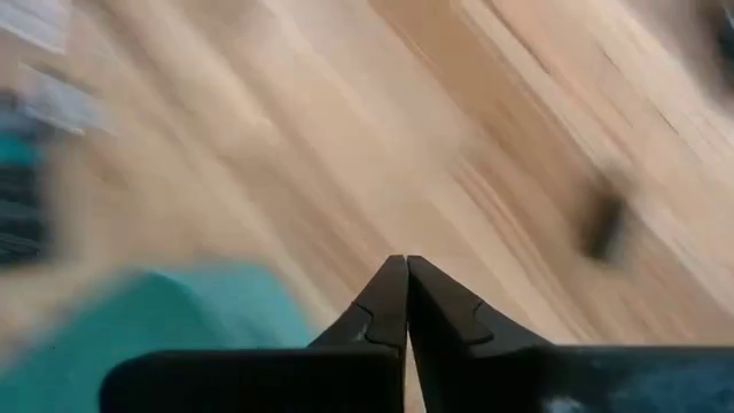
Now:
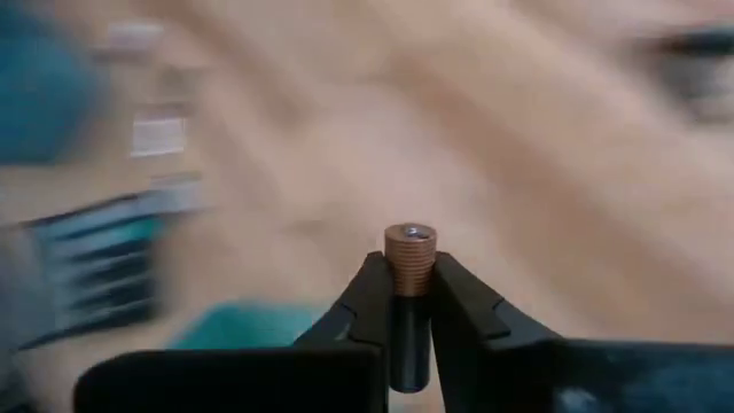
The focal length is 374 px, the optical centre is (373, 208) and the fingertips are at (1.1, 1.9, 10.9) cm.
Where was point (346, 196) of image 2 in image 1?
[292, 132]
